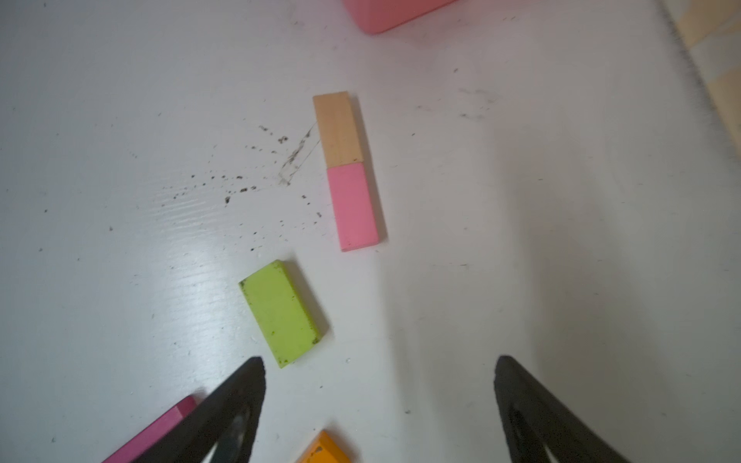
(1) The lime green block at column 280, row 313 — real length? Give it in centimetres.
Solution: 6.2 centimetres
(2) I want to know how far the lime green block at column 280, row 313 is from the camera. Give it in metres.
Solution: 0.177 metres
